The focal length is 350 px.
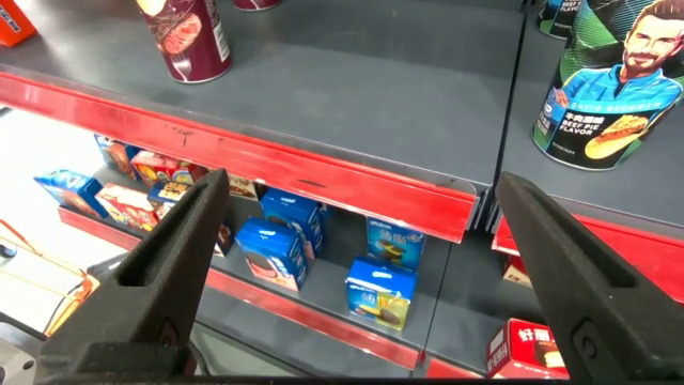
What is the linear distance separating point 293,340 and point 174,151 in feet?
1.52

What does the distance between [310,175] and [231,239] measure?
0.44m

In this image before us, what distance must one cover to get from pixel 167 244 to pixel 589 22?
0.773ft

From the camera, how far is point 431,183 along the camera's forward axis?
0.855 feet

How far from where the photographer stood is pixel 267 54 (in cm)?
37.8

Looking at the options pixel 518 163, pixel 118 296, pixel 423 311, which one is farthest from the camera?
pixel 423 311

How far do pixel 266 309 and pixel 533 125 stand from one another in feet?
1.81

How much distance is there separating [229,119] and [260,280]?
1.250ft

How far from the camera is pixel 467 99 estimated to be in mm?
304

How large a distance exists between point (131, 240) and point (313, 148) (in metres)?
0.65

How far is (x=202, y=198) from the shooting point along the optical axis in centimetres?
10.0

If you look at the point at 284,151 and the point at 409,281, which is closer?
the point at 284,151

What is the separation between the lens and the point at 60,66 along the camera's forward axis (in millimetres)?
386

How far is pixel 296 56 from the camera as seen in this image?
14.59 inches

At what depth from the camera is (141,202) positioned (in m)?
0.67

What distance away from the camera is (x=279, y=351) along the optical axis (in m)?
0.67

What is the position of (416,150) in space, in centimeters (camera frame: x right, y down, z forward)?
(5.9, -3.2, 27.3)

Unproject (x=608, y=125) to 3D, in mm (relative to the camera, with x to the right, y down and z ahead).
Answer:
(165, -40, 214)

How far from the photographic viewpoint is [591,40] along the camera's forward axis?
0.641 ft

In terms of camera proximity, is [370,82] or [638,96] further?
[370,82]

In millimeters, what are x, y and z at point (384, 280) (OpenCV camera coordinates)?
(60, 124, 485)

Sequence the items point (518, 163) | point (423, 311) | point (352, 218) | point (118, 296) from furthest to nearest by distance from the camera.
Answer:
point (352, 218), point (423, 311), point (518, 163), point (118, 296)

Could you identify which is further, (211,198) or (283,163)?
(283,163)
